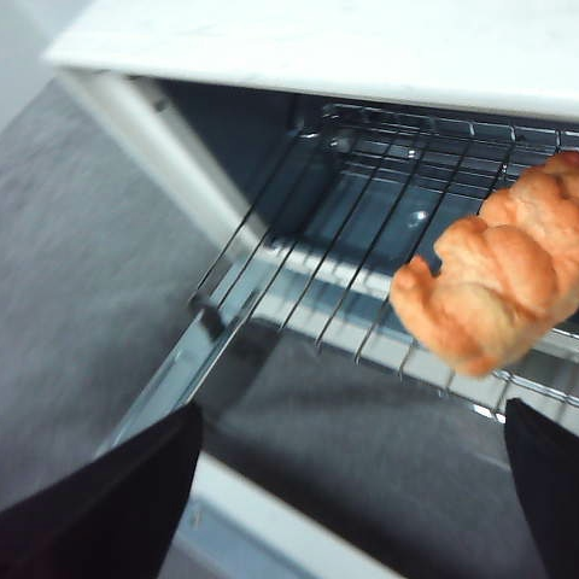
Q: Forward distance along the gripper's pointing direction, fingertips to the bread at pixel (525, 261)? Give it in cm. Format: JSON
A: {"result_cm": 8.2}
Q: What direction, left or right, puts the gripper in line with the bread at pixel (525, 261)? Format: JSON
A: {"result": "right"}
